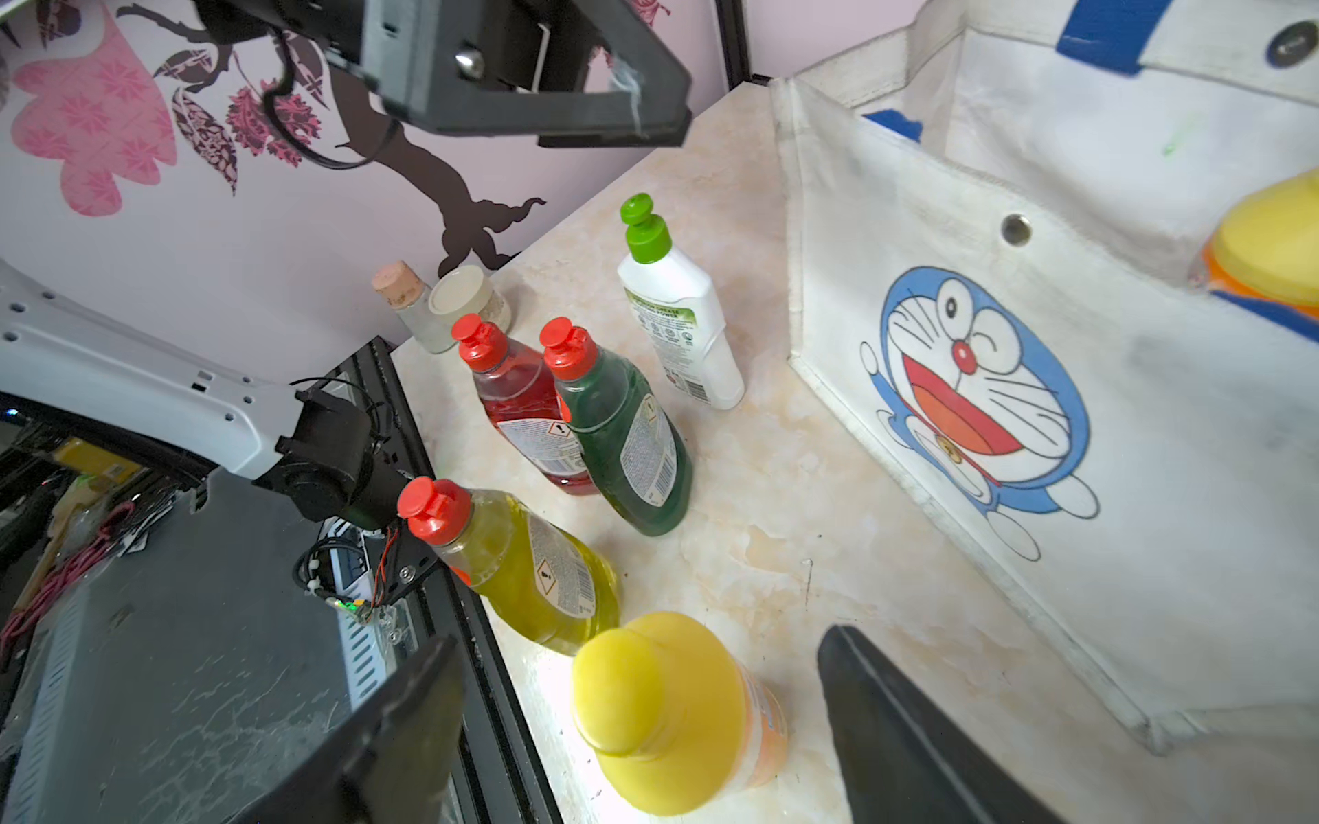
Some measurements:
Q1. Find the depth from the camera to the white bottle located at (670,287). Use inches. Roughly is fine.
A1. Roughly 13 inches from the viewpoint.

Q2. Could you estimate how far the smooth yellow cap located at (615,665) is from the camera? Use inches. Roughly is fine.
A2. The smooth yellow cap located at (615,665) sits about 5 inches away.

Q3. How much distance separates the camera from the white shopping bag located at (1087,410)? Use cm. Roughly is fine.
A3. The camera is 18 centimeters from the white shopping bag located at (1087,410).

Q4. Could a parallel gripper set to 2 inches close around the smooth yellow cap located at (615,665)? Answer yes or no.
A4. yes

